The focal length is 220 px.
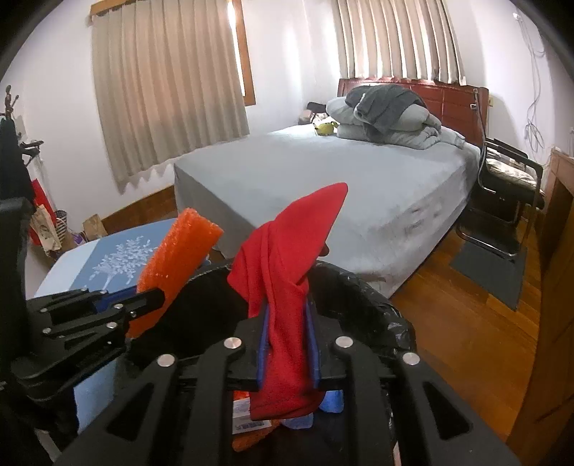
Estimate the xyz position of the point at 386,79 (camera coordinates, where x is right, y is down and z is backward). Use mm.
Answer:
(1028, -1721, -1641)

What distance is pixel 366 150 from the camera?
3.309ft

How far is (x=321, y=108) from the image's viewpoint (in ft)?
7.946

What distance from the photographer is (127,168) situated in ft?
5.338

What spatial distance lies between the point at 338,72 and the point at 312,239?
2965 mm

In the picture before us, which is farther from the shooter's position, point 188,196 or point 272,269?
point 188,196

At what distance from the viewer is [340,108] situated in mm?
1273

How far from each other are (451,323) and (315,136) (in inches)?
58.55

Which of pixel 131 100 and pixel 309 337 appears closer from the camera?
pixel 309 337

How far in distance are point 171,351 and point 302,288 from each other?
27.0cm

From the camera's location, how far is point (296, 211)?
0.445 feet

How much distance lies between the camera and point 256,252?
0.407 ft

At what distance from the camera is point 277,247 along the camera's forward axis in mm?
120

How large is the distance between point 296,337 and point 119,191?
2422 millimetres

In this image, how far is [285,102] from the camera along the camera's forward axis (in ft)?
7.887

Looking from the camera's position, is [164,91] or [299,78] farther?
[299,78]

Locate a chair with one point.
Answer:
[509,179]

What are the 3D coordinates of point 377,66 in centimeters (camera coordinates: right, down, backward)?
(95.3, -189.2, -161.8)
